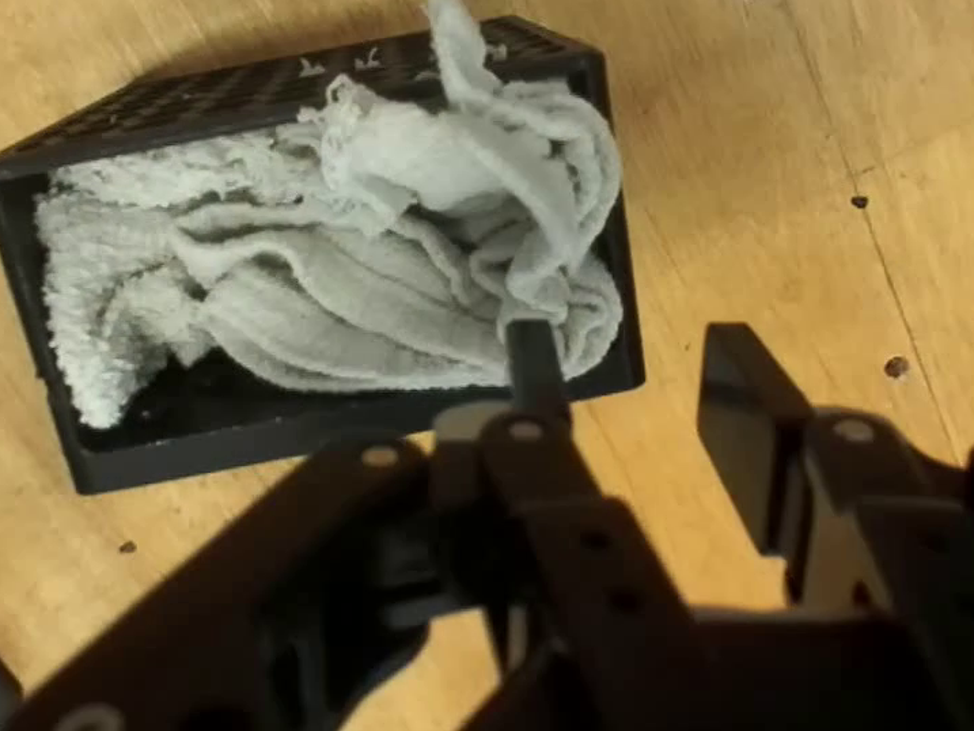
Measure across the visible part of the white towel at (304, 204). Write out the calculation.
True size: about 12.5 cm
Edge pixels: (40, 233), (618, 171)
Size in the image = sqrt((618 - 40)^2 + (233 - 171)^2) = 581 px
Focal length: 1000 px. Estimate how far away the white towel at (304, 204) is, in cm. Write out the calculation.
Distance = focal length * true size / size in the image = 1000 * 12.5 / 581 = 21.5 cm
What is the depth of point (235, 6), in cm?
32.9
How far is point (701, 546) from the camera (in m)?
0.40
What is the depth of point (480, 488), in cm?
12.2
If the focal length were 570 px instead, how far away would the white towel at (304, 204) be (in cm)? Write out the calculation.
Distance = focal length * true size / size in the image = 570 * 12.5 / 581 = 12.3 cm
